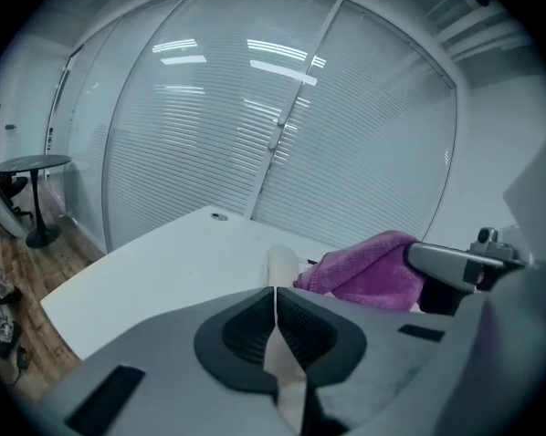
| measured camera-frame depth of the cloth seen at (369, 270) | 12.3 cm |
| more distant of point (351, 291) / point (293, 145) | point (293, 145) |
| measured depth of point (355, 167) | 56.0 cm |
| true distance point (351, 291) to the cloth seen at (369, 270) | 2.9 cm |
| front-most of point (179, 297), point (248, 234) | point (179, 297) |
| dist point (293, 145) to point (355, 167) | 30.4 cm |
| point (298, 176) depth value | 58.5 cm |
